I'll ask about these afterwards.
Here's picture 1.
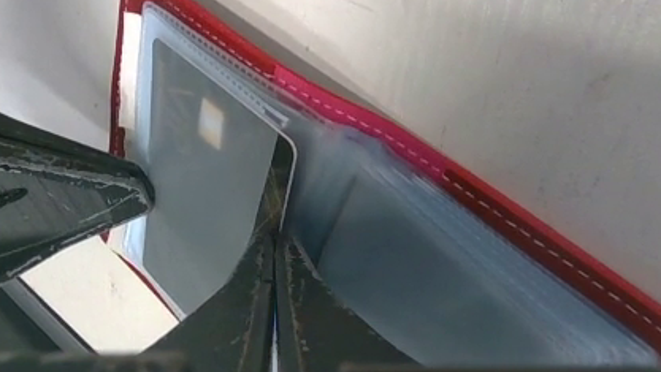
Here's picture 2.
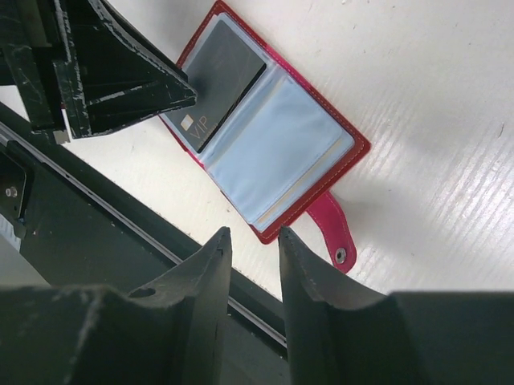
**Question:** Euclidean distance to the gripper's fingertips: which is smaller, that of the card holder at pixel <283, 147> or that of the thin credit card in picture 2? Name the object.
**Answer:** The card holder

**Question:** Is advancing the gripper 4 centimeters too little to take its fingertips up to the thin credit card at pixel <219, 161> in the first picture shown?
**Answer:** No

